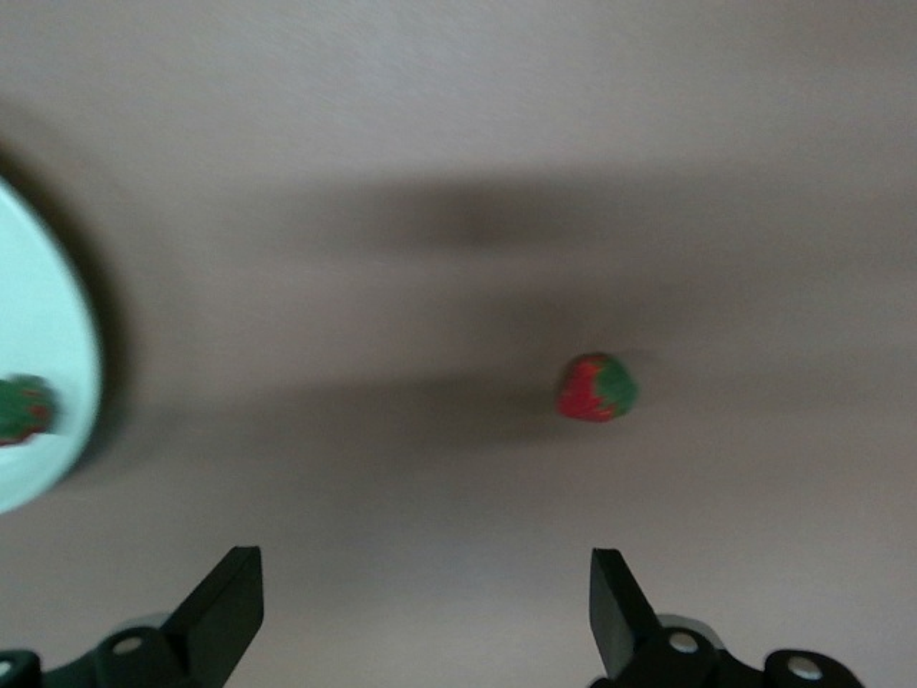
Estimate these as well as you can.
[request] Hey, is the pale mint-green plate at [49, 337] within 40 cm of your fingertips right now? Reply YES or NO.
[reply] YES.
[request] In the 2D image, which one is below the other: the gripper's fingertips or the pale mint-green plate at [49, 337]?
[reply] The gripper's fingertips.
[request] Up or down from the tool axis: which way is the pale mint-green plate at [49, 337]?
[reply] Up.
